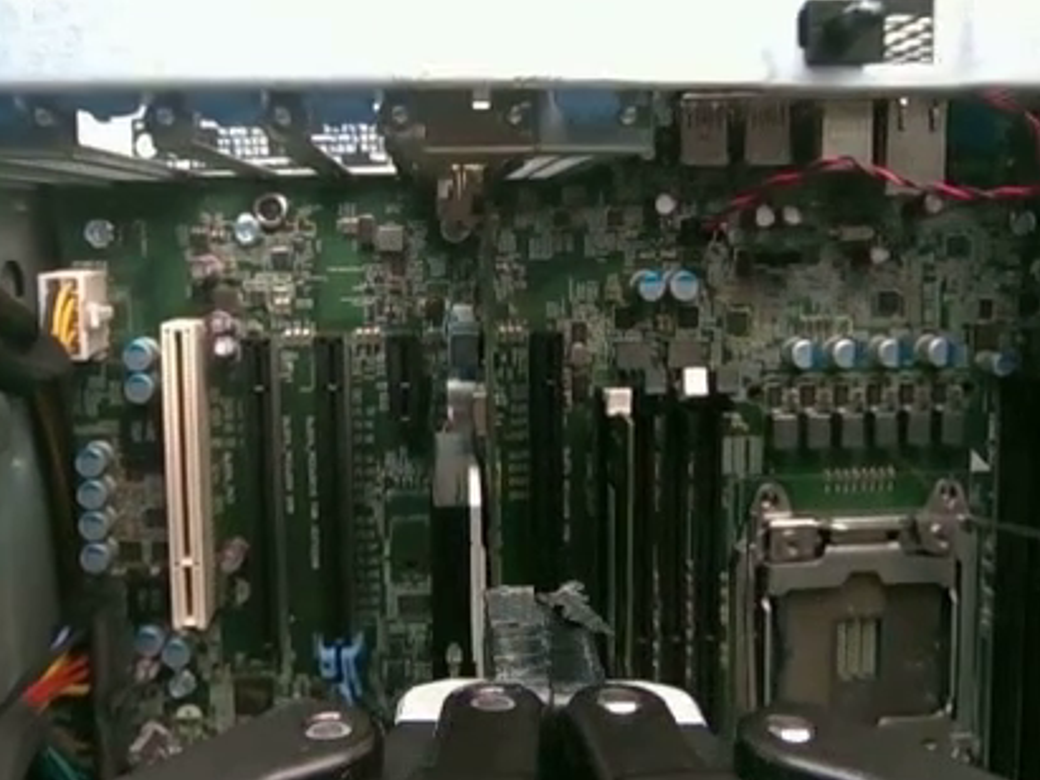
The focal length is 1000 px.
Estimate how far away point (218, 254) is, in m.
0.28
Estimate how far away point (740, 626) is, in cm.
29.9
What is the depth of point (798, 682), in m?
0.30
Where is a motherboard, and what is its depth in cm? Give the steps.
Location: (681, 391)
Edge pixels: (77, 448), (996, 434)
Apparent size = sqrt((996 - 77)^2 + (448 - 434)^2) = 919 px
Actual size: about 27.1 cm
Depth = focal length * actual size / apparent size = 1000 * 27.1 / 919 = 29.5 cm
